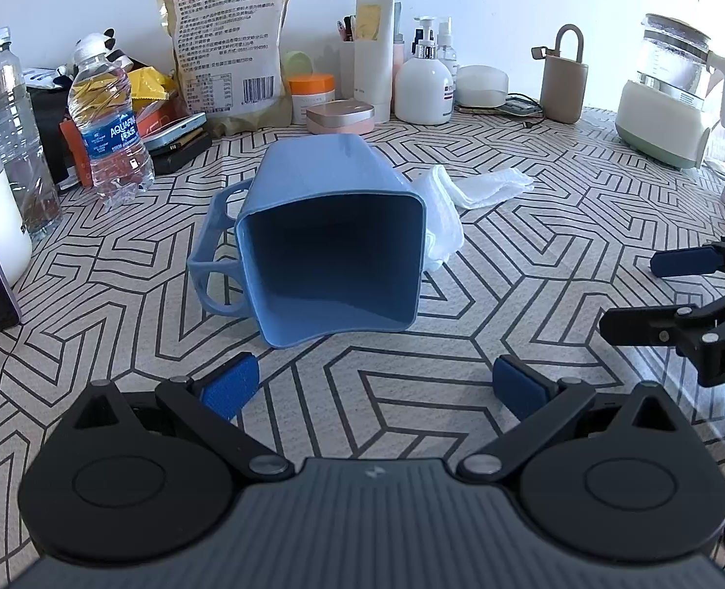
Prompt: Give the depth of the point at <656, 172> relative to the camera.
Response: 360 millimetres

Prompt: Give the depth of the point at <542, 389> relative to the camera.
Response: 99 millimetres

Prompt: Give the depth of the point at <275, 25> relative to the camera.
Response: 326 millimetres

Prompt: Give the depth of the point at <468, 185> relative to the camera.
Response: 261 millimetres

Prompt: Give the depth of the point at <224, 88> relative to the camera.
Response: 356 millimetres

